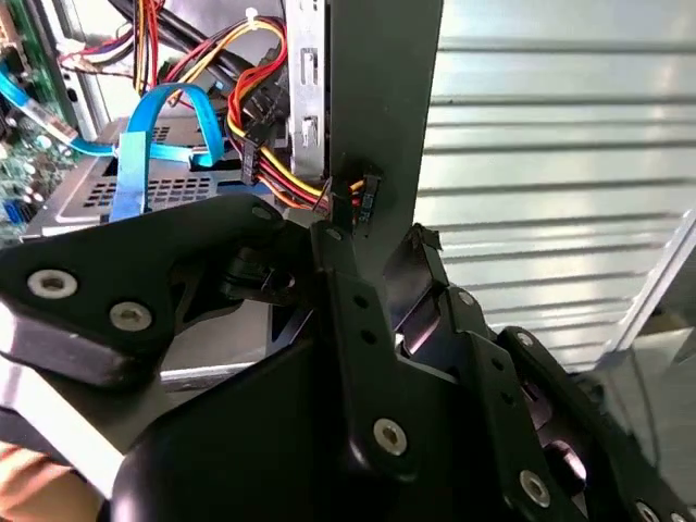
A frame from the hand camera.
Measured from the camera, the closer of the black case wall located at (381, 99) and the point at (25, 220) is the black case wall located at (381, 99).
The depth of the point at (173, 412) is 6.1 centimetres.
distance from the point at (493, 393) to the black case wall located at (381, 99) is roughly 10.6 centimetres
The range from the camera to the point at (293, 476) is 6.0 centimetres.
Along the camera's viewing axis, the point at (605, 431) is 9.4 centimetres out.
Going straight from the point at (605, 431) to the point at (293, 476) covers 7.3 centimetres.
